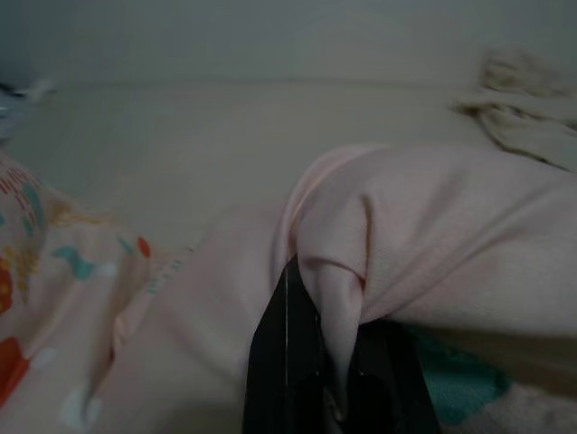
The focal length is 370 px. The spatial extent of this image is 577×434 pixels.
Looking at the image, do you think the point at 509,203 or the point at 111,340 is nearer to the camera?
the point at 509,203

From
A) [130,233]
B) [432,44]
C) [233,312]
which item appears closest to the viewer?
[233,312]

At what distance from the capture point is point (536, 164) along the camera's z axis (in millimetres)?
81

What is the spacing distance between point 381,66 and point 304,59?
7.98 inches

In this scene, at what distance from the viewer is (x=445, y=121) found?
85.8cm

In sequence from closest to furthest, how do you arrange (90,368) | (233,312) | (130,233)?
(233,312), (90,368), (130,233)

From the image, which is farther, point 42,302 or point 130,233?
point 130,233

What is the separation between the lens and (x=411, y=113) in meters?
0.878

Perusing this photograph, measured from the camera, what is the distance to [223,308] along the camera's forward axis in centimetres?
11.5

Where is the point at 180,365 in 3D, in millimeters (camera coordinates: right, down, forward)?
(-33, 45, 111)

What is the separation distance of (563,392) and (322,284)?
5.0 cm

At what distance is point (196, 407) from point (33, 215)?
0.175 m

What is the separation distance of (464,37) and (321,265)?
1032mm

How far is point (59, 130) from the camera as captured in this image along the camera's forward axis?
2.888 feet

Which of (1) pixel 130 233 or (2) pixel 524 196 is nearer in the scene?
(2) pixel 524 196

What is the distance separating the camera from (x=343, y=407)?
0.068m

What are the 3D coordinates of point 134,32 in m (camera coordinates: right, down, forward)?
(-0.388, -0.465, 0.918)

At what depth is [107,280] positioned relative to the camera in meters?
0.214

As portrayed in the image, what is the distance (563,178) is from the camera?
7.5 cm

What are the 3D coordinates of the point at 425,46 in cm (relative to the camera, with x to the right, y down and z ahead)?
(34.6, -42.8, 91.6)

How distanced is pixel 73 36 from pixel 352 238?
1122mm

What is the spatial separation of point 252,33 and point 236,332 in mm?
945

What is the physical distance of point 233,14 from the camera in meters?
0.881
